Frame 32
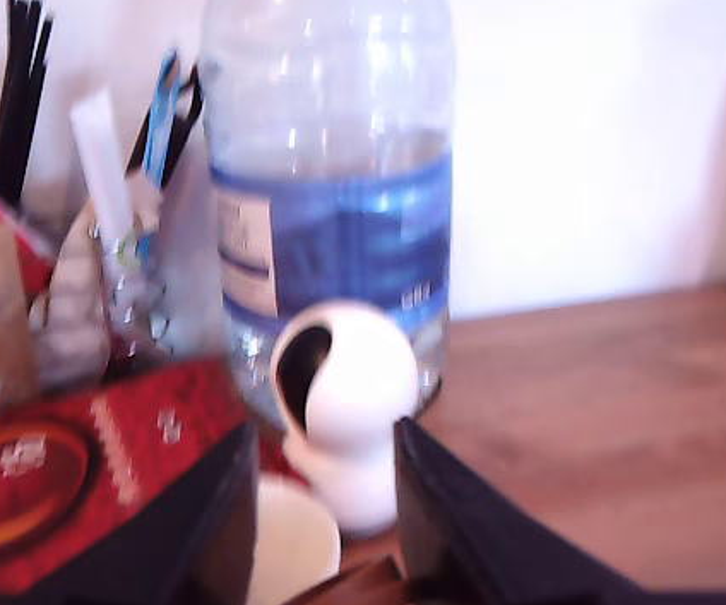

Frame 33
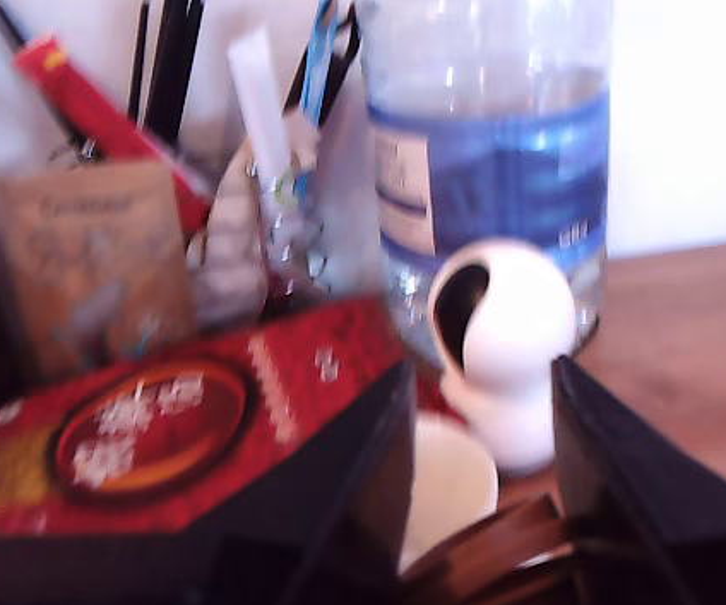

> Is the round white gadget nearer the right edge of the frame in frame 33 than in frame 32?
yes
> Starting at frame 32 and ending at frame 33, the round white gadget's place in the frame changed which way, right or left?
right
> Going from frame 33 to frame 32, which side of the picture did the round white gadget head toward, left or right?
left
